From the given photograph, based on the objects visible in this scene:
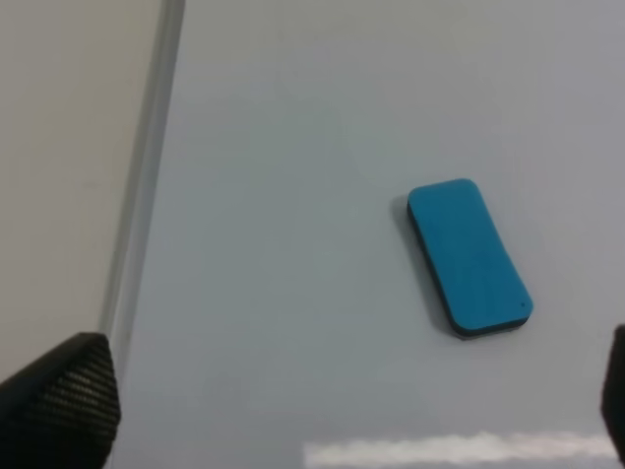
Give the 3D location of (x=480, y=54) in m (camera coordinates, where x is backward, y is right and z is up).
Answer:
(-0.345, 0.096, 0.103)

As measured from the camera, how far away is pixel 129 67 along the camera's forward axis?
1.169 ft

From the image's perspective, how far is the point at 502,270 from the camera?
0.911 ft

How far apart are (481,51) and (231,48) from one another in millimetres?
146

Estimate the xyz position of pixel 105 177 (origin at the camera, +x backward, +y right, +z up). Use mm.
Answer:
(-329, -113, 31)

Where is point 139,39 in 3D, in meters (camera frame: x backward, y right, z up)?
(-0.364, -0.104, 0.117)

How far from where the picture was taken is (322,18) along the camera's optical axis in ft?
1.221

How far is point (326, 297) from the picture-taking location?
289 millimetres

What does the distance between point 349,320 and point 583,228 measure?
12.0 centimetres

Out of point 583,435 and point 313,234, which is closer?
point 583,435

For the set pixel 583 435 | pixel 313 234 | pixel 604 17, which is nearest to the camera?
pixel 583 435

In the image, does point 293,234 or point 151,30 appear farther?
point 151,30

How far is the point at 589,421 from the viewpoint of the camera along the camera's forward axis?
10.05 inches

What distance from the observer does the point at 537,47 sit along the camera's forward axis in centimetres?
34.4

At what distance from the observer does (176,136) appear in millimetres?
336

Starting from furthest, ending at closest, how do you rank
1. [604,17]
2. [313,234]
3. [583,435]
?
[604,17] > [313,234] > [583,435]

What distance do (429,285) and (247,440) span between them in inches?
4.31

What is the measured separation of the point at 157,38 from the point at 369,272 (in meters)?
0.204

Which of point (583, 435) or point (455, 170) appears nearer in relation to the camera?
point (583, 435)

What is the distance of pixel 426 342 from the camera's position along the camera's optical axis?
275 millimetres

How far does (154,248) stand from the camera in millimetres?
311

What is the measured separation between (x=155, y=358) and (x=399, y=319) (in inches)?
4.62

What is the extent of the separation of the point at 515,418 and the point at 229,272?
14.7cm
